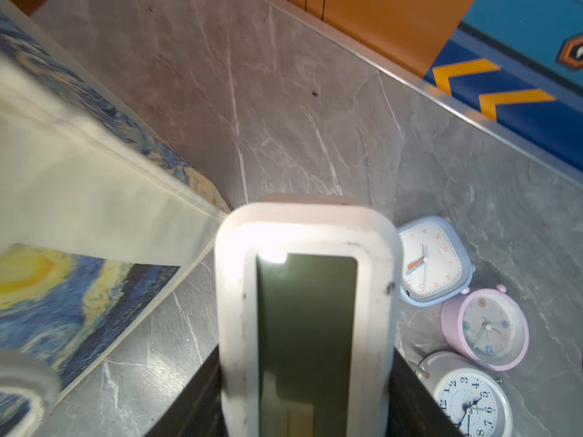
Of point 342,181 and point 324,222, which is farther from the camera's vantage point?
point 342,181

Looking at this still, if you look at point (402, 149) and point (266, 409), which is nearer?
point (266, 409)

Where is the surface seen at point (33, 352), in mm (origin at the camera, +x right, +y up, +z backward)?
(-170, -83, -173)

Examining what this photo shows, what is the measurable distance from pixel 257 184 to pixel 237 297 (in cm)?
29.5

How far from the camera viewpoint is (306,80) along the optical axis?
38.3cm

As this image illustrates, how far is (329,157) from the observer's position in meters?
0.36

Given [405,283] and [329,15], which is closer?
[405,283]

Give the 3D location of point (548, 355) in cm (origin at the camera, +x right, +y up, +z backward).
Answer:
(32.9, -16.3, -29.7)

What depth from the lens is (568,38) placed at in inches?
10.27

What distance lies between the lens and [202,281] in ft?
1.06

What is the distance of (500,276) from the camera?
31.8cm

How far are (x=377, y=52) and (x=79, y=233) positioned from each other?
0.47 metres

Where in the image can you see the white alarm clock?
(305,230)

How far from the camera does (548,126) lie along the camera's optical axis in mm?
344

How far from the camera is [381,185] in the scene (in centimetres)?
34.6

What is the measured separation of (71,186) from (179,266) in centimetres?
15.1

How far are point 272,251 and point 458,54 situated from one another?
0.44 metres

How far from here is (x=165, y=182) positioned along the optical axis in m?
0.17
